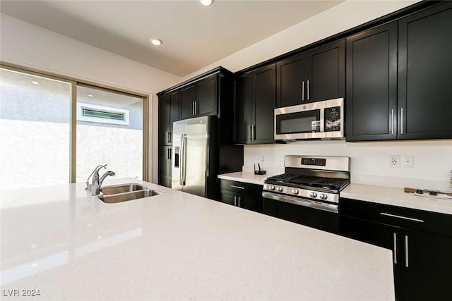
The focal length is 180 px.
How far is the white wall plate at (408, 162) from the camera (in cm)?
169.4
